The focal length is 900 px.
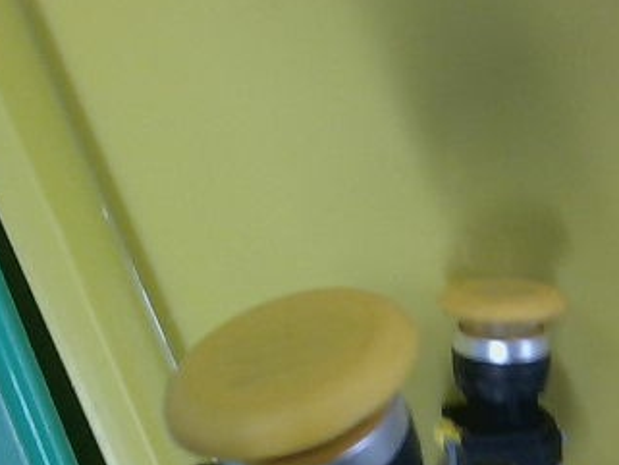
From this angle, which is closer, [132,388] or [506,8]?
[132,388]

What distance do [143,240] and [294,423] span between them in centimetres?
16.5

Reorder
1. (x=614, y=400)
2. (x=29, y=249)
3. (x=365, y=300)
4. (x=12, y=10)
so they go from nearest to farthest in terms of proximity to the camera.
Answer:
1. (x=365, y=300)
2. (x=29, y=249)
3. (x=12, y=10)
4. (x=614, y=400)

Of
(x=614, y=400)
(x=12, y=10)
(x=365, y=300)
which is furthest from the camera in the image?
(x=614, y=400)

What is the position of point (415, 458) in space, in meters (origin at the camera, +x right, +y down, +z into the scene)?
(0.017, 0.036, 0.146)

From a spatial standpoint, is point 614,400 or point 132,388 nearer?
point 132,388

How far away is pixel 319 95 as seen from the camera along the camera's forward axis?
28.9 centimetres

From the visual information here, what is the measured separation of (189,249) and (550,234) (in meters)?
0.118

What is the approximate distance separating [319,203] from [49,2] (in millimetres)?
107

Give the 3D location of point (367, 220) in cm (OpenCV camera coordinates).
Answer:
(1.9, -0.4, 29.3)

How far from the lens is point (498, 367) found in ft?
0.868

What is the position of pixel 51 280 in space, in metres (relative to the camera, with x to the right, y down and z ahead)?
(-0.074, 0.014, 0.257)

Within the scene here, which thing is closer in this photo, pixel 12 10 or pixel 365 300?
pixel 365 300

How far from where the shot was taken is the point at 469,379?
0.270m

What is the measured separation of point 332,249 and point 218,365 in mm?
146

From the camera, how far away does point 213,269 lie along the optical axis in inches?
11.40

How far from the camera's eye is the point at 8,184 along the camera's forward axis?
25.4cm

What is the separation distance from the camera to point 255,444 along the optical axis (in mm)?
133

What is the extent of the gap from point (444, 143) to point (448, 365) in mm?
73

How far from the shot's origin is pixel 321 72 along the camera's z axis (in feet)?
0.947

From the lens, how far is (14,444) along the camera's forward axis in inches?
11.40

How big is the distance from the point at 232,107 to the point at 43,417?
111 mm

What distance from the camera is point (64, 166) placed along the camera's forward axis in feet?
0.887
